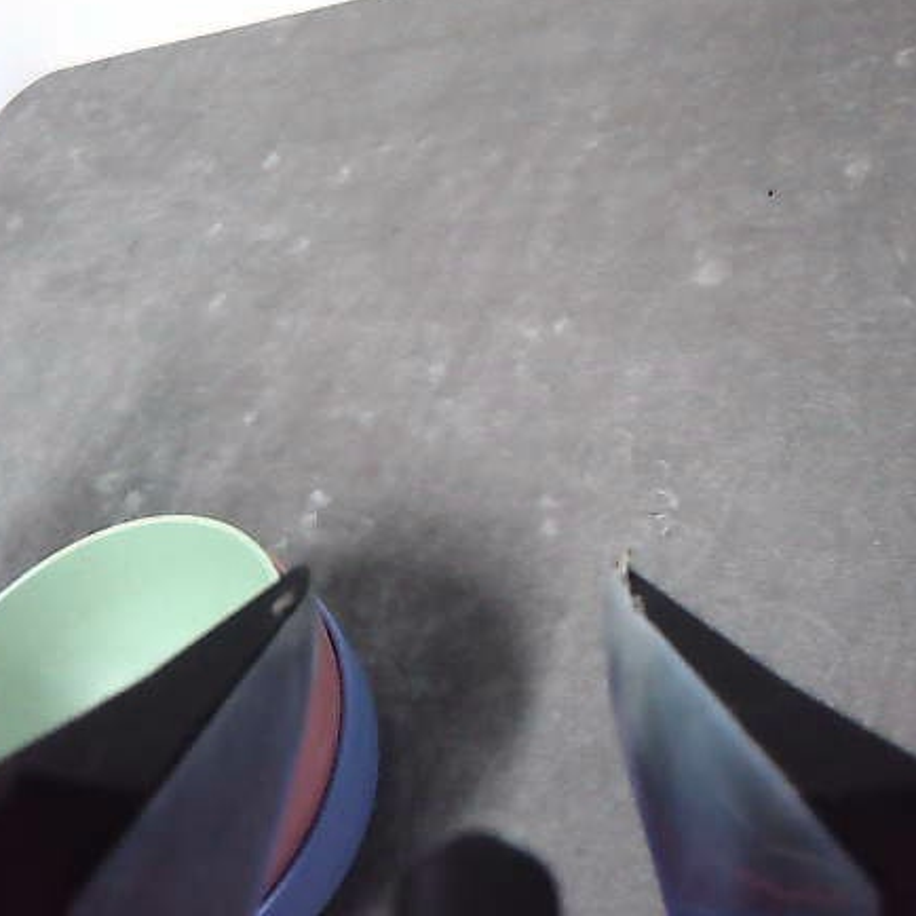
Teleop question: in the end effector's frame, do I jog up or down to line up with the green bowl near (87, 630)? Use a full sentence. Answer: For pointing at the green bowl near (87, 630), the required vertical shift in the tool frame is down.
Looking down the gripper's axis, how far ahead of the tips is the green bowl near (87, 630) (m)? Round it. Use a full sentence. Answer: Along the tool axis, the green bowl near (87, 630) sits beyond the tool tip by 0.21 m.
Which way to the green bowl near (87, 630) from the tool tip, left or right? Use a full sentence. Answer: For alignment with the green bowl near (87, 630), the direction of travel is left.
